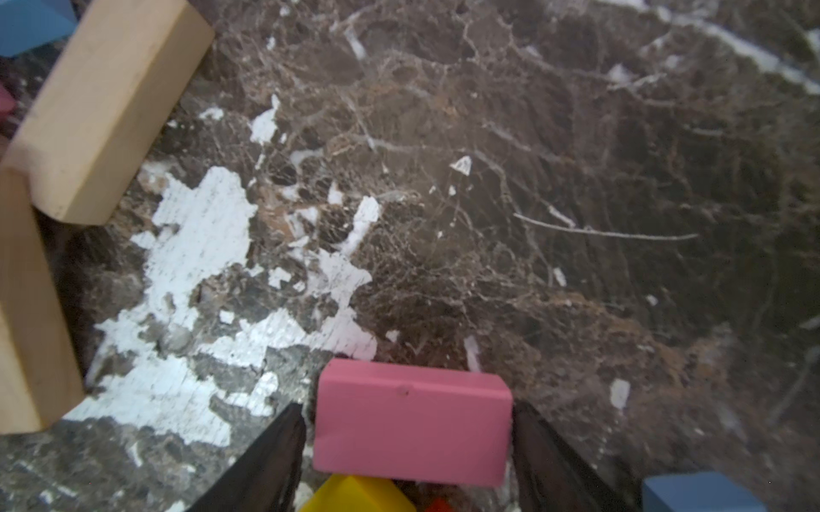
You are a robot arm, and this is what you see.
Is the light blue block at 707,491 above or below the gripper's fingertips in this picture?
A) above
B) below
B) below
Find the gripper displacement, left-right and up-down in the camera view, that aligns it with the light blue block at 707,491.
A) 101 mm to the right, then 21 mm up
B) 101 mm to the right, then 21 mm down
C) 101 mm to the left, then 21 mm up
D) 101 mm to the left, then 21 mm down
B) 101 mm to the right, then 21 mm down
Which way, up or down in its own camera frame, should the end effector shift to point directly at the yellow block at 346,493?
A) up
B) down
B) down
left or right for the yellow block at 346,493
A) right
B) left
B) left
